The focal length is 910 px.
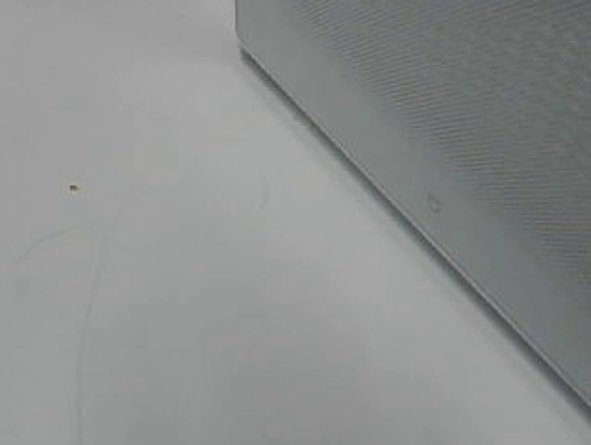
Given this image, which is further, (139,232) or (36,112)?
(36,112)

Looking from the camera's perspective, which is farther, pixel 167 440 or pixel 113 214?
pixel 113 214

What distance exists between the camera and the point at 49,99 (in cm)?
52.0

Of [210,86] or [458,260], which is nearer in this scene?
[458,260]

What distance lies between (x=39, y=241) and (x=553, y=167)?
25.1cm

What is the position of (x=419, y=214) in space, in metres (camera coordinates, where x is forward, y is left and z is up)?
(0.443, -0.060, 0.004)

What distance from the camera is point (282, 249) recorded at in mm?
453

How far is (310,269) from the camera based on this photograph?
1.459 feet

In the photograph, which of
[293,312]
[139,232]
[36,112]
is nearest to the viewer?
[293,312]

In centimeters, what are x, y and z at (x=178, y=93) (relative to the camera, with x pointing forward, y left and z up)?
(52.5, 6.7, 7.4)

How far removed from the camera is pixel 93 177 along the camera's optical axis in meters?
0.481

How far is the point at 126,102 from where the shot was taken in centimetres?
52.0

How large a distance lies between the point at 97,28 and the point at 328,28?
188mm

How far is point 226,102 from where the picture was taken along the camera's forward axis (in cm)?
52.1

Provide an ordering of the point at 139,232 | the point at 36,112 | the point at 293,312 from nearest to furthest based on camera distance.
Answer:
the point at 293,312 < the point at 139,232 < the point at 36,112

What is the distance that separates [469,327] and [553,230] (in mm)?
83

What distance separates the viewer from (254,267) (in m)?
0.445

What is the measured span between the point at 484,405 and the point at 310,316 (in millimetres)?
87

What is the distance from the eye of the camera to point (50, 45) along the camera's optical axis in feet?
1.809

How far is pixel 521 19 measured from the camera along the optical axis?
1.058 feet

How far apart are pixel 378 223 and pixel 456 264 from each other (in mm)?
48

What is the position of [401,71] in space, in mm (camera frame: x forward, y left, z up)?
(401, -46, 66)

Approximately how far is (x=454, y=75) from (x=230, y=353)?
15.7 centimetres
